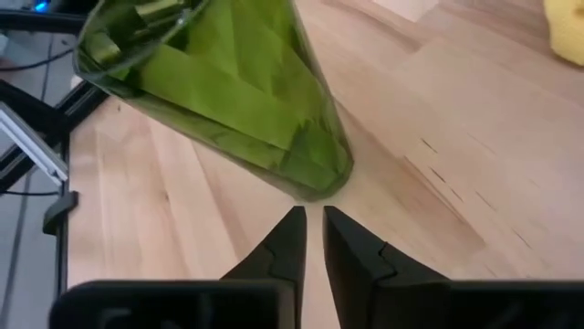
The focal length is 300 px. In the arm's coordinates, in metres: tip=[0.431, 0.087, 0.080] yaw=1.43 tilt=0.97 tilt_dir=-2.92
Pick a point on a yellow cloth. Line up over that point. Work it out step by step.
Yellow cloth: at (568, 14)
Where the gripper would land: (379, 265)
Offset right in the image ≈ 0.130 m
Offset up in the image ≈ 0.121 m
Image right, in the arm's axes = (cos(yaw), sin(yaw)) = (cos(1.43), sin(1.43)) = (0.140, 0.990)
Image up, in the arm's axes = (-sin(yaw), cos(yaw)) = (-0.990, 0.140)
Move = offset right × image right + offset up × image up = 0.130 × (0.140, 0.990) + 0.121 × (-0.990, 0.140) = (-0.102, 0.146) m
New position = tip + move = (0.431, 0.087) + (-0.102, 0.146) = (0.329, 0.233) m
Length of the move = √((-0.102)² + 0.146²) = 0.178 m
Lined up before the move (within 0.02 m)? 0.178 ≥ 0.02, so no
